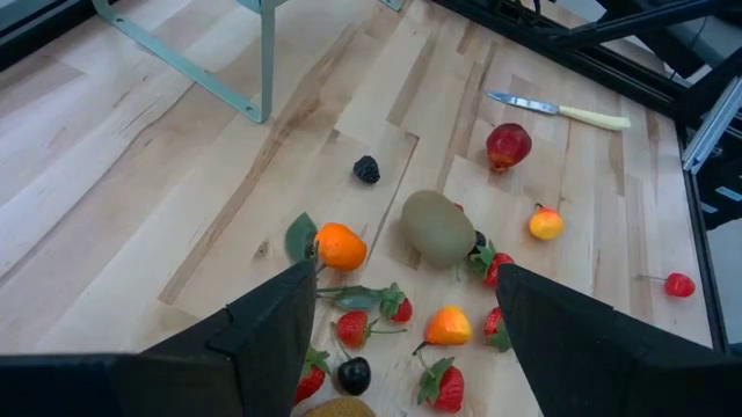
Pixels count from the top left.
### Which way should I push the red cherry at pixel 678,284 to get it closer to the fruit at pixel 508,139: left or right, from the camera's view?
Left.

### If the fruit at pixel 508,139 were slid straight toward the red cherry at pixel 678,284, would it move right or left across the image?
Right.

